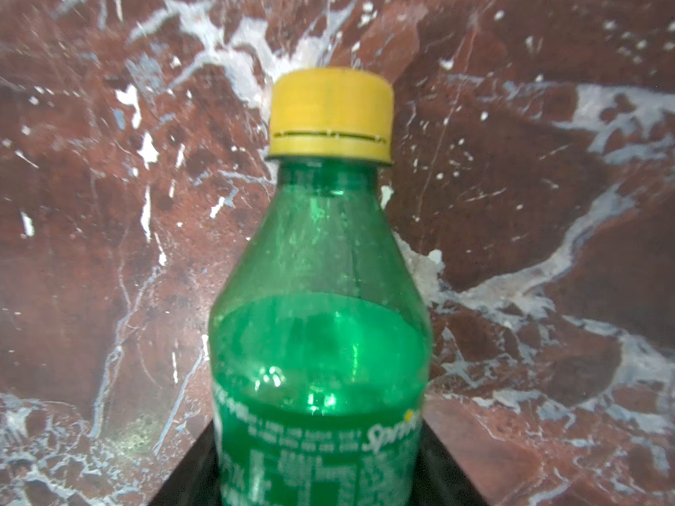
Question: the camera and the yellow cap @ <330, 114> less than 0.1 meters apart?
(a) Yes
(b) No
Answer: a

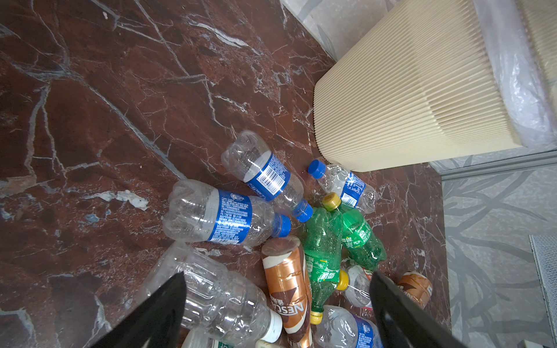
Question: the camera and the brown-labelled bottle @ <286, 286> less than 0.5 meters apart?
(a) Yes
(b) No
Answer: a

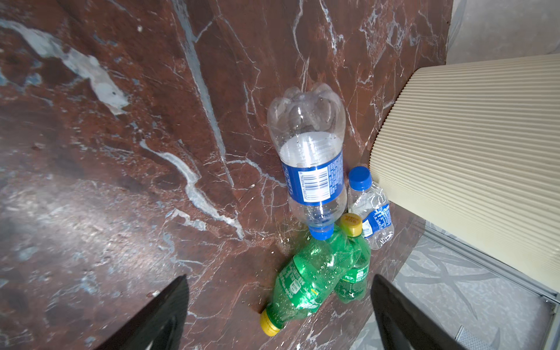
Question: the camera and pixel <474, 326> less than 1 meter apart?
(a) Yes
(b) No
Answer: a

